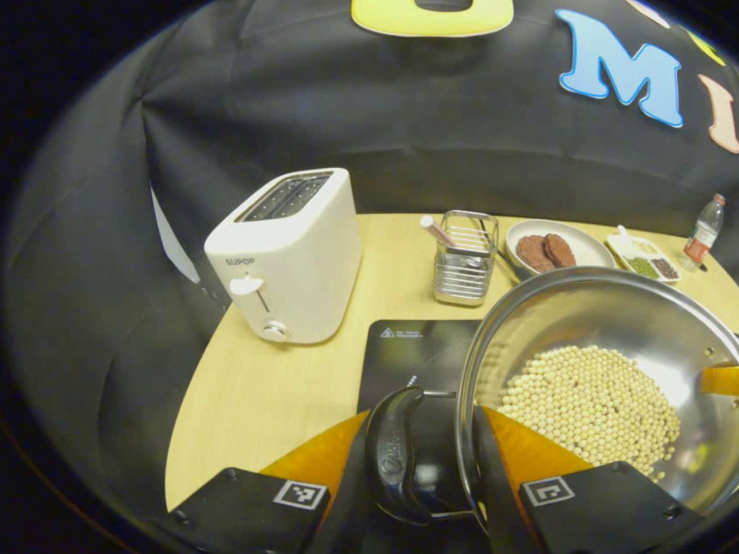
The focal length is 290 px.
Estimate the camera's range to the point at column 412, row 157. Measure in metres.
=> 0.504 metres
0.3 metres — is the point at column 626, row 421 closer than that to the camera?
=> Yes
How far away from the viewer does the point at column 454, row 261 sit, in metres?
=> 0.351 metres
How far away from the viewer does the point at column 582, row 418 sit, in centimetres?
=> 14.5 centimetres
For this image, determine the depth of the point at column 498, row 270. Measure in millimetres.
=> 436 millimetres
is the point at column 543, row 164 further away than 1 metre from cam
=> No
